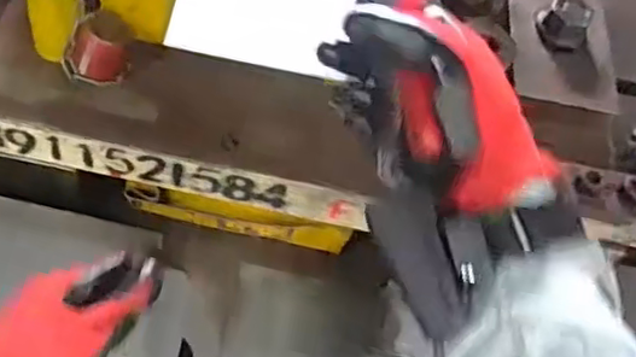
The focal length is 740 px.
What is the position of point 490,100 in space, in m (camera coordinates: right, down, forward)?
(0.080, -0.038, 0.373)

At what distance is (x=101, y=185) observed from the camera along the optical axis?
1.936ft

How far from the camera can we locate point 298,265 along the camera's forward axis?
25.29 inches

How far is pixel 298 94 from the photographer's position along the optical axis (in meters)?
0.540

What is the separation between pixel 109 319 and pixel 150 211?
0.227 metres

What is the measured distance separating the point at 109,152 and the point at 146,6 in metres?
0.116

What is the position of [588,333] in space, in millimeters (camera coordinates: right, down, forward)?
(114, 67, 351)

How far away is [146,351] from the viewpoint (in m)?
0.582

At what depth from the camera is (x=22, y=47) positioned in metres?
0.537

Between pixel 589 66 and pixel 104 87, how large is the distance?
38.1 cm

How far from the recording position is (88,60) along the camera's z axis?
52.0 cm

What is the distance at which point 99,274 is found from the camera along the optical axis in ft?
1.317

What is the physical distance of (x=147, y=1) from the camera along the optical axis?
1.791 ft

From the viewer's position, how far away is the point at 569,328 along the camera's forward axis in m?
0.351

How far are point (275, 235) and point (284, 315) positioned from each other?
0.226 feet

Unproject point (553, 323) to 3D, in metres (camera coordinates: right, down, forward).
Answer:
(0.100, 0.063, 0.351)

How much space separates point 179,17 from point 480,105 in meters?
0.221
